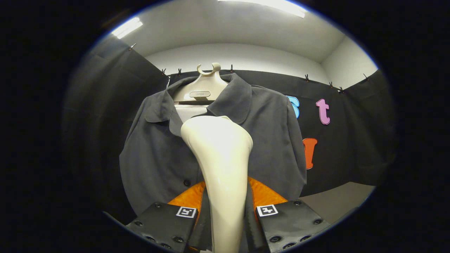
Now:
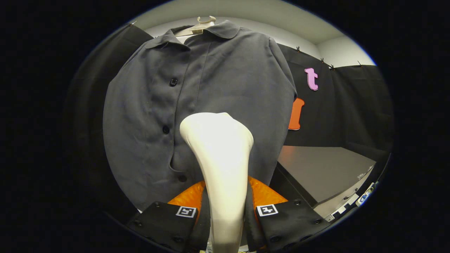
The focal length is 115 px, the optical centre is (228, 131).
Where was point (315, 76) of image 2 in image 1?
[327, 107]
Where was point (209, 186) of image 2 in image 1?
on the gripper
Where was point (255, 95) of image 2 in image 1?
hidden
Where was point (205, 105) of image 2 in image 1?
hidden
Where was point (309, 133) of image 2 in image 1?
[322, 169]
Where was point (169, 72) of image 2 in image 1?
[179, 165]
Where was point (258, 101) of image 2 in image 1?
hidden
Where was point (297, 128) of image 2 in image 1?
[310, 167]
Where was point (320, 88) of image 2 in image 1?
[332, 120]
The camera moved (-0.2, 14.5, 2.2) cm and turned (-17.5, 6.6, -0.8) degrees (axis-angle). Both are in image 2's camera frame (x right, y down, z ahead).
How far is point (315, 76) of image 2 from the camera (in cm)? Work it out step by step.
In image 1: (327, 107)
Lens distortion: too large to triangulate
Depth: about 83.2 cm
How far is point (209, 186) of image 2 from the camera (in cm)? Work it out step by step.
In image 1: it moves with the camera, so can't triangulate
Depth: about 9.8 cm
